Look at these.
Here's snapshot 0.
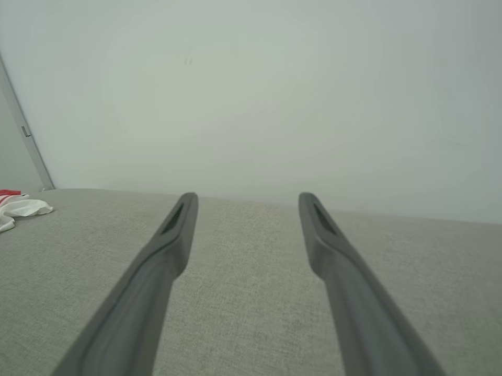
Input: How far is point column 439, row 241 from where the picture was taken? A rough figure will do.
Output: About 33cm.
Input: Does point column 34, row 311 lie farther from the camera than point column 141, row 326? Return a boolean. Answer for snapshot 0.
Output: True
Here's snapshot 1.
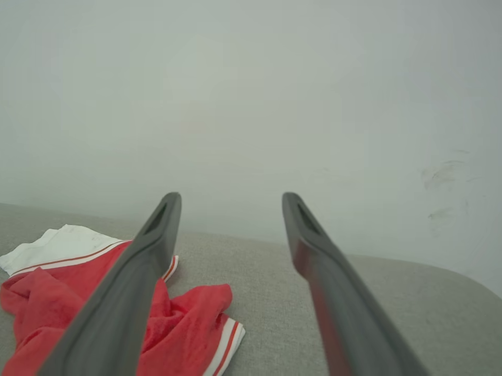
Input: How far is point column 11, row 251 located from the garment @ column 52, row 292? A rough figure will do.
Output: About 19cm apart.
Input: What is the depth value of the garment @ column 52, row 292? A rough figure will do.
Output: The depth is 22cm.
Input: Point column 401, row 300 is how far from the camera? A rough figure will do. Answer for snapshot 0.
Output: The camera is 24cm from point column 401, row 300.
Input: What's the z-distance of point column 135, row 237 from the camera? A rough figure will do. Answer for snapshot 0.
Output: About 36cm from the camera.
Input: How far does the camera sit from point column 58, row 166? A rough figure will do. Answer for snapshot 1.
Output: Maybe 64cm.
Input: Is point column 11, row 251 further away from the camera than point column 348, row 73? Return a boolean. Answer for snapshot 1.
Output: False
